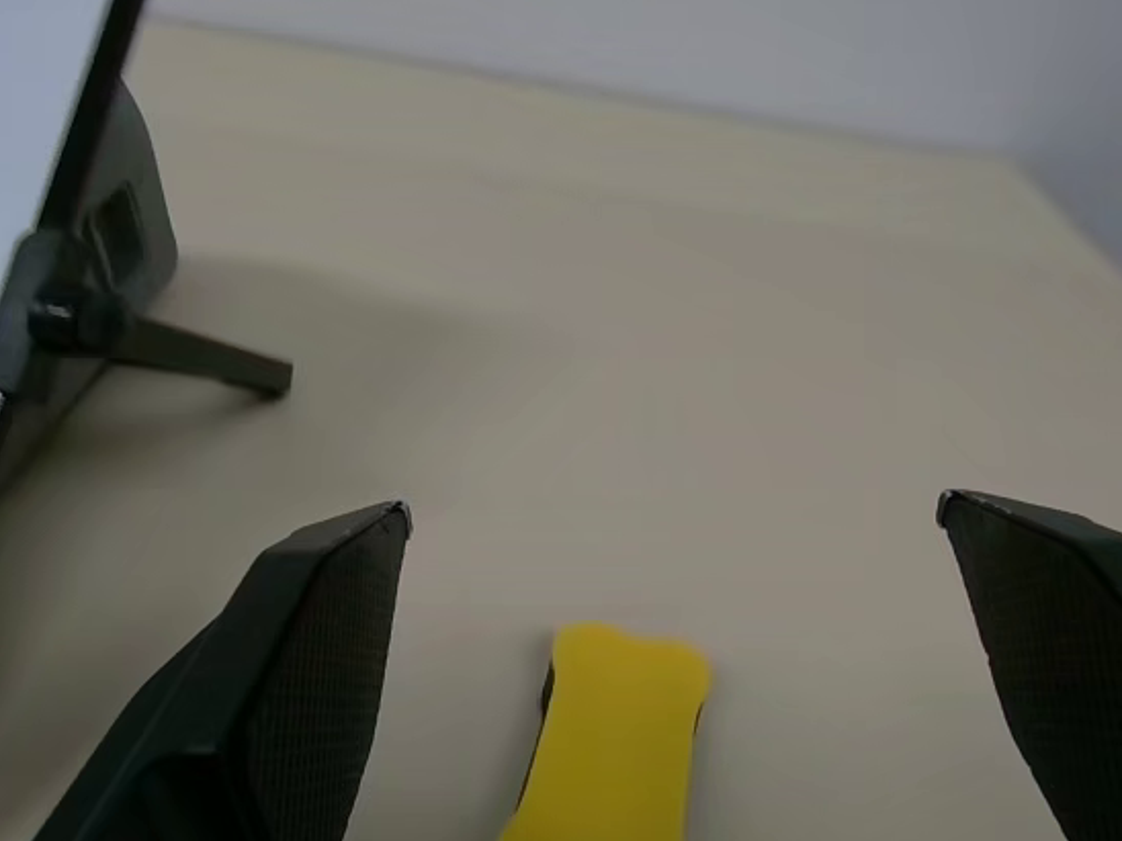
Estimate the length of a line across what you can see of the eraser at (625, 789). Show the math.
Physical size ~ 3.6 cm
Endpoints: (525, 777), (689, 798)
Apparent size = sqrt((689 - 525)**2 + (798 - 777)**2) = 165 px
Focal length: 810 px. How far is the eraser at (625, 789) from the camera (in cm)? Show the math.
Distance from the camera = focal length * physical size / apparent size = 810 * 3.6 / 165 = 17.7 cm
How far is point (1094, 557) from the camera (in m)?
0.075
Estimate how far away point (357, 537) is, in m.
0.086
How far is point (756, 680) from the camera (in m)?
0.208
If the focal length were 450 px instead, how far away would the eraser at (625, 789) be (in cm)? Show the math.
Distance from the camera = focal length * physical size / apparent size = 450 * 3.6 / 165 = 9.8 cm
